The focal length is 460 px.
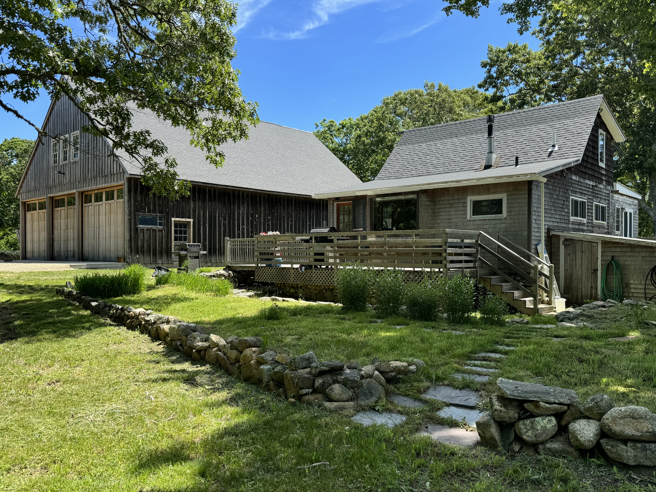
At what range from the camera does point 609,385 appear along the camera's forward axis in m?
4.12

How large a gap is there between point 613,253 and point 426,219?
235 inches

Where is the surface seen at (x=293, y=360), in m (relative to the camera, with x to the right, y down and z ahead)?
(-0.34, 1.13, 4.51)

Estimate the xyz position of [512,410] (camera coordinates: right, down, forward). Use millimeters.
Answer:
(1326, 1183, 3206)

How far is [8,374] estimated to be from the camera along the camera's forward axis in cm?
542

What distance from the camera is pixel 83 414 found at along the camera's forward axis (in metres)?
4.05

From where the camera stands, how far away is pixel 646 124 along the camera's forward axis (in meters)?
26.5

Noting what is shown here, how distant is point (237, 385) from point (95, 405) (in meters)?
1.30

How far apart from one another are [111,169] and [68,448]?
18867mm

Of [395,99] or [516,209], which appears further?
[395,99]

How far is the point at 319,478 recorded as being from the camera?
281cm

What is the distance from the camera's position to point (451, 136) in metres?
19.1

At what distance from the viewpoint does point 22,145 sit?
44093 millimetres

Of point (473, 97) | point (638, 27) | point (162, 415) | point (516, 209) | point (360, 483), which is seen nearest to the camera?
point (360, 483)

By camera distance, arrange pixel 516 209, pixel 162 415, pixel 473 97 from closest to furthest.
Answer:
pixel 162 415 < pixel 516 209 < pixel 473 97

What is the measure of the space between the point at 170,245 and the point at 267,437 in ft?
60.0

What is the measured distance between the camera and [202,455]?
3.18m

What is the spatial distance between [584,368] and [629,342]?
1.94 meters

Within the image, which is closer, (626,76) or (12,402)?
(12,402)

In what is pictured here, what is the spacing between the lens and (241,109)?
1251 cm

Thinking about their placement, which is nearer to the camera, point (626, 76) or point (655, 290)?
point (655, 290)

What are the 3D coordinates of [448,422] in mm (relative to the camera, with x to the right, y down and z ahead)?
(966, 1418, 3609)

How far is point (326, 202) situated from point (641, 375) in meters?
22.2
